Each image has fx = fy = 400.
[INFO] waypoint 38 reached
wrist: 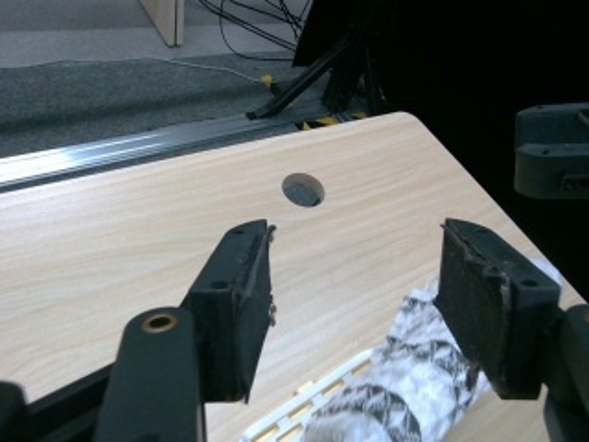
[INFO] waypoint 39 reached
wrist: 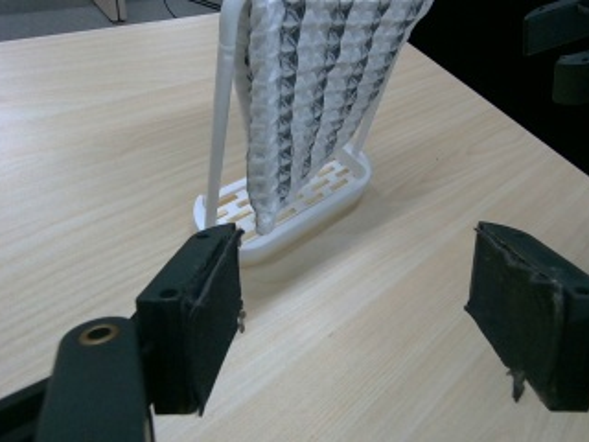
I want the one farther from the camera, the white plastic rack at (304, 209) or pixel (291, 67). the white plastic rack at (304, 209)
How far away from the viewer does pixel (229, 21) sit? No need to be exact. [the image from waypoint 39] 162mm or so.
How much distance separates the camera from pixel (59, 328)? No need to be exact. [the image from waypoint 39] The depth is 246mm.
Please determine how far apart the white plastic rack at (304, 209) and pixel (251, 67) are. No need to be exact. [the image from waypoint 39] Roughly 164mm in a straight line.
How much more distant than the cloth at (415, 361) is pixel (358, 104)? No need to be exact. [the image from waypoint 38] My estimate is 1448mm.
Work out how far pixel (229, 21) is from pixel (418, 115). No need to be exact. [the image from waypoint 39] Just about 357mm.
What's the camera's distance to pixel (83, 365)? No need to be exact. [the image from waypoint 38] Approximately 294mm.
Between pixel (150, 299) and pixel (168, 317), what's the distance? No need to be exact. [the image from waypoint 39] Somewhere around 4mm.
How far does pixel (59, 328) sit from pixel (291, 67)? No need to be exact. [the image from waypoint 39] Estimated: 202mm.
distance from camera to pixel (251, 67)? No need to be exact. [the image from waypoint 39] Estimated at 173mm.
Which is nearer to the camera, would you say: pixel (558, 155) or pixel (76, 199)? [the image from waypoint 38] pixel (558, 155)
